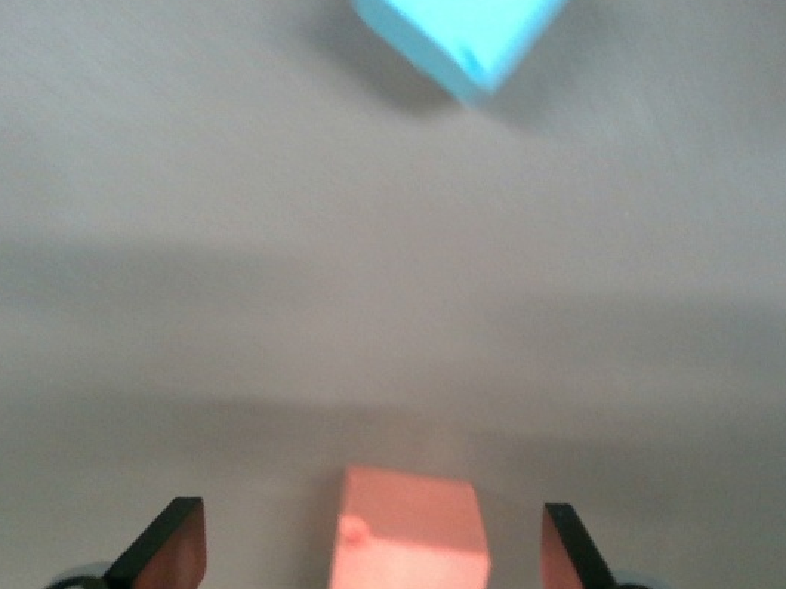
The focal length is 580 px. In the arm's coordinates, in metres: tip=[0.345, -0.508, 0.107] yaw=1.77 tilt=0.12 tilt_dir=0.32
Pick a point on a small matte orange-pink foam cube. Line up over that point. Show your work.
Small matte orange-pink foam cube: at (410, 571)
Spot straight below the gripper: (385, 396)
Gap right in the image ~ 0.010 m
Gap up in the image ~ -0.048 m
Image right, in the arm's axes = (cos(yaw), sin(yaw)) = (cos(1.77), sin(1.77)) = (-0.198, 0.980)
Image up, in the arm's axes = (-sin(yaw), cos(yaw)) = (-0.980, -0.198)
Move = gap right * image right + gap up * image up = 0.010 * (-0.198, 0.980) + (-0.048) * (-0.980, -0.198) = (0.045, 0.019) m
Target = tip + move = (0.345, -0.508) + (0.045, 0.019) = (0.390, -0.489) m
Distance to move = sqrt(0.045**2 + 0.019**2) = 0.049 m
Lined up to begin with (within 0.02 m)? 0.049 >= 0.02, so no
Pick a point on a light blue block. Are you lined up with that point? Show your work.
Light blue block: at (462, 14)
Spot straight below the gripper: (385, 396)
Gap right in the image ~ 0.029 m
Gap up in the image ~ 0.148 m
Image right, in the arm's axes = (cos(yaw), sin(yaw)) = (cos(1.77), sin(1.77)) = (-0.198, 0.980)
Image up, in the arm's axes = (-sin(yaw), cos(yaw)) = (-0.980, -0.198)
Move = gap right * image right + gap up * image up = 0.029 * (-0.198, 0.980) + 0.148 * (-0.980, -0.198) = (-0.151, -0.001) m
Target = tip + move = (0.345, -0.508) + (-0.151, -0.001) = (0.194, -0.509) m
Distance to move = sqrt((-0.151)**2 + (-0.001)**2) = 0.151 m
Lined up (within 0.02 m)? 0.151 >= 0.02, so no
